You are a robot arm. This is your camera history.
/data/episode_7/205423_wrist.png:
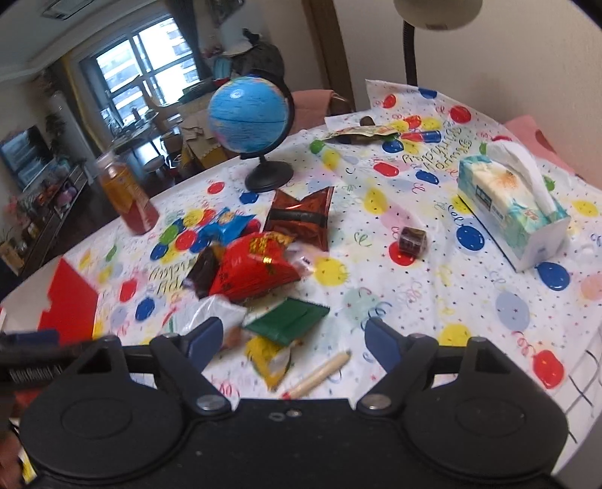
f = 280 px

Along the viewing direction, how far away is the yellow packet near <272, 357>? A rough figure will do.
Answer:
253 millimeters.
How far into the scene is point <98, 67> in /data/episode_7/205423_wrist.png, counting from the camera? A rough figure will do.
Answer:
3025 millimeters.
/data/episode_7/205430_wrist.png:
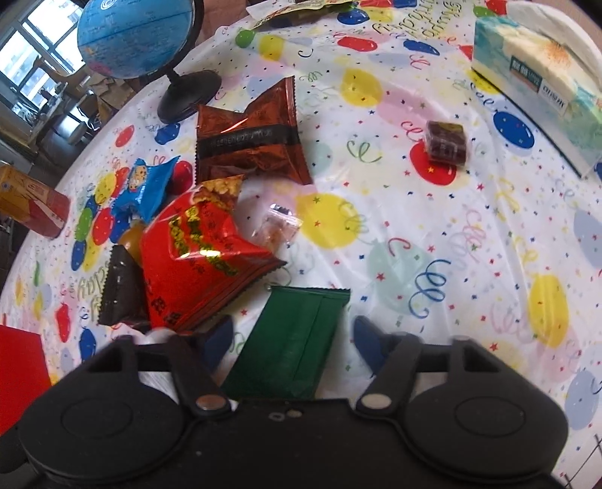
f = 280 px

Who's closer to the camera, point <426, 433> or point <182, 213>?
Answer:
Point <426, 433>.
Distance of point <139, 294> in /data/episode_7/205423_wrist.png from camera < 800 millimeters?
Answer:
Yep.
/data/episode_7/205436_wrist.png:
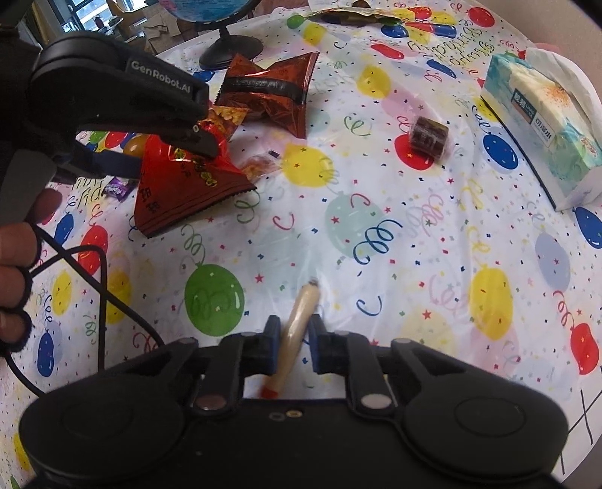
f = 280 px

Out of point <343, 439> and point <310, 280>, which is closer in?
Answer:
Point <343, 439>.
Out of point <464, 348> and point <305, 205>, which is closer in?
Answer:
Point <464, 348>.
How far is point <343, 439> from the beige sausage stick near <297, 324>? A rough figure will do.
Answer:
111 millimeters.
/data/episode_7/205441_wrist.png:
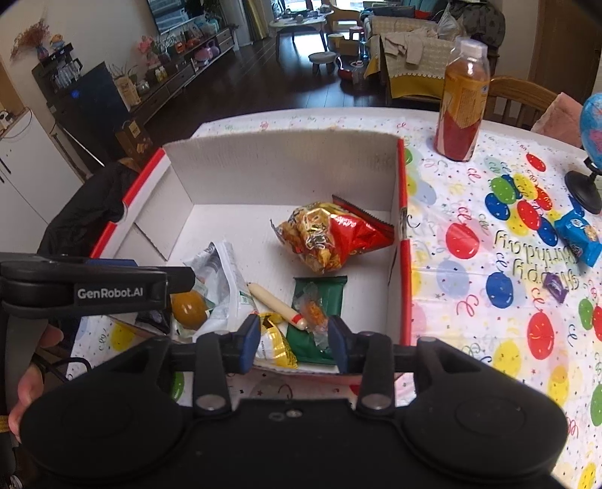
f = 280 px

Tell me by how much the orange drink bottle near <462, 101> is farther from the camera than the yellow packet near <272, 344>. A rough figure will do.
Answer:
60 millimeters.
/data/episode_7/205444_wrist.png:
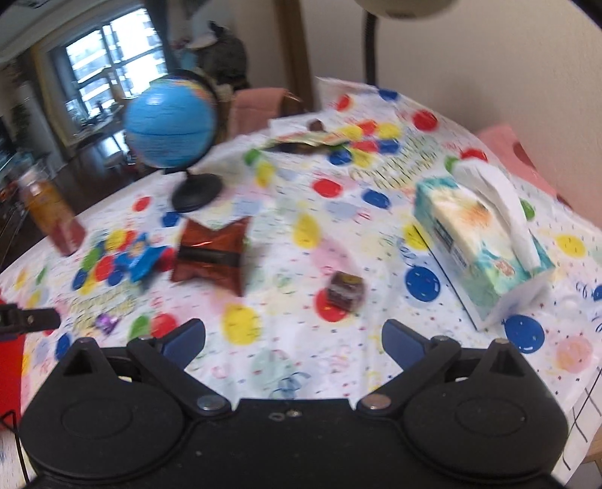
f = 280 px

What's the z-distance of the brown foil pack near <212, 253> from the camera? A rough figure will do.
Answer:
289 millimeters.
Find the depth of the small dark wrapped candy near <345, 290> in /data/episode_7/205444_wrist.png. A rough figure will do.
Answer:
261 millimeters.
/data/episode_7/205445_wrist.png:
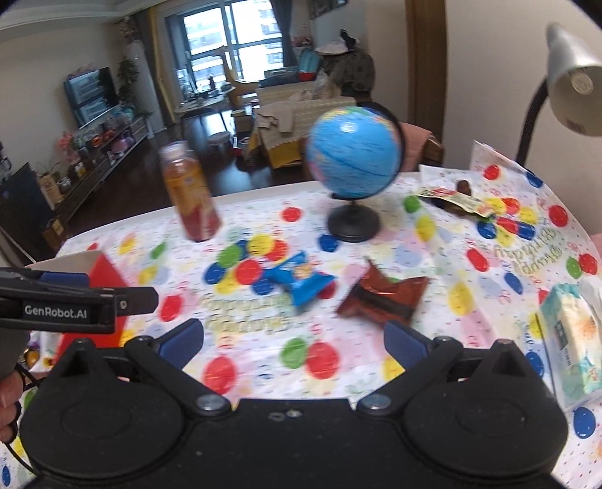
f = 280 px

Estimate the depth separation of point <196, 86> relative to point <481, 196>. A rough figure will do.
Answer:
3533 millimeters.
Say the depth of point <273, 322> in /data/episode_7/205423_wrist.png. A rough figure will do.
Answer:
268 millimeters.
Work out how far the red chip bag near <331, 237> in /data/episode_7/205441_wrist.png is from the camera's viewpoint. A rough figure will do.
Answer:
243 millimeters.
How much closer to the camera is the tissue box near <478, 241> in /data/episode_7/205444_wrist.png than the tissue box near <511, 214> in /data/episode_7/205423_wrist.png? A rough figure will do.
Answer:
32 millimeters.
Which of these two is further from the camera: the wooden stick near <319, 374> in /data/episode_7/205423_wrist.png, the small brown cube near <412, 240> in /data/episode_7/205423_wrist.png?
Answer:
The small brown cube.
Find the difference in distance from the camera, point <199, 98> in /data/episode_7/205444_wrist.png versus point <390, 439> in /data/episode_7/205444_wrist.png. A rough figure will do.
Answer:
279 millimeters.
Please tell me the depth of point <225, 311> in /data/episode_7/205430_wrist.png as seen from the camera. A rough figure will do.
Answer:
196 millimeters.
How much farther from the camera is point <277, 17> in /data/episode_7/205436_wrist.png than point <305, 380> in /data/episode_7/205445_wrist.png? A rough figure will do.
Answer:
56 millimeters.
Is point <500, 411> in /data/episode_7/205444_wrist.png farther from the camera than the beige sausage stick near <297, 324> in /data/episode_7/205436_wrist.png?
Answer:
Nope.
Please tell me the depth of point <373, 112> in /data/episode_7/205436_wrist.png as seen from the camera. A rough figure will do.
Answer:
237 millimeters.
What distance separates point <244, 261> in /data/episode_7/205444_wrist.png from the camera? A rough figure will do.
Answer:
333 millimeters.
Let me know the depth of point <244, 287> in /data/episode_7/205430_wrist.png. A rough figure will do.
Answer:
168 millimeters.
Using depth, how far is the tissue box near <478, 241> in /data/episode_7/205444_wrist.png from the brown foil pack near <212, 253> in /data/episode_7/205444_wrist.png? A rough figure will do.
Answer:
263 millimeters.
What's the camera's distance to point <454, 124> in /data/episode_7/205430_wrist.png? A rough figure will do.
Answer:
169 millimeters.
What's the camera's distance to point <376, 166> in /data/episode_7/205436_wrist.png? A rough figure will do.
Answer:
211 millimeters.
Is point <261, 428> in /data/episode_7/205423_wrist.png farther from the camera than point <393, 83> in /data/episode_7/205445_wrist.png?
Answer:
Nope.
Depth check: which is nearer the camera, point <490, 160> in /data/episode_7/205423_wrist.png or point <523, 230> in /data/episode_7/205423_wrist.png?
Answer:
Point <523, 230> in /data/episode_7/205423_wrist.png.
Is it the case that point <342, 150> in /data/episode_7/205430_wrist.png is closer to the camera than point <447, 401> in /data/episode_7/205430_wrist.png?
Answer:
Nope.
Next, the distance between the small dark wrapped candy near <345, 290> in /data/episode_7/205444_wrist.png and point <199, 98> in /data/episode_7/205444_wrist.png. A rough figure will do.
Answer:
310 millimeters.
